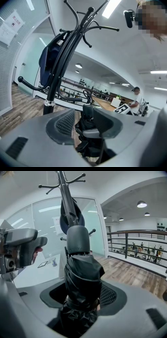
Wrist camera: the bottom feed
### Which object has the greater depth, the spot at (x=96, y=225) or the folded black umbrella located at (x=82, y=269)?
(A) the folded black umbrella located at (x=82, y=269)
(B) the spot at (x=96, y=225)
B

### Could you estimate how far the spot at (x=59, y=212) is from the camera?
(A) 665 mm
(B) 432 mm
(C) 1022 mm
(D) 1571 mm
C

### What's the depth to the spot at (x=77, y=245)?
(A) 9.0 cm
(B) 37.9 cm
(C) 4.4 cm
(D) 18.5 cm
A

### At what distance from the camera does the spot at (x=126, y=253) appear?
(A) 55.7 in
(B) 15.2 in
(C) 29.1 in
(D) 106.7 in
A

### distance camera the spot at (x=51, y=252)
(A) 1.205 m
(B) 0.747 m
A

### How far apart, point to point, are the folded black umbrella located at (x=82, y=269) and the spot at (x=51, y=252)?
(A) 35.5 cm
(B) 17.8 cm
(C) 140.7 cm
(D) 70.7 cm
C

